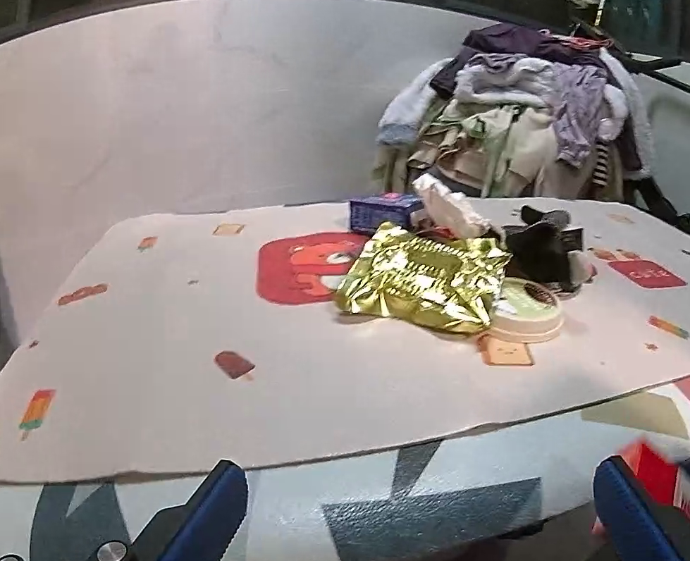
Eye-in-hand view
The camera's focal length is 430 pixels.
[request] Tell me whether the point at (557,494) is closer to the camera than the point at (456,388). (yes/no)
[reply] yes
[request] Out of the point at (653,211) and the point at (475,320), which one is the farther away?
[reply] The farther one is the point at (653,211).
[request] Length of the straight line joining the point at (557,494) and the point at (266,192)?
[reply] Roughly 1214 mm.
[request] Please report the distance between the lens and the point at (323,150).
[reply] About 1308 mm.
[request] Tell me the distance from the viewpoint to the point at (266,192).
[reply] Roughly 1291 mm from the viewpoint.
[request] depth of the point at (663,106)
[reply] I'd estimate 1245 mm.
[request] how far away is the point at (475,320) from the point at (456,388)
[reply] 67 mm
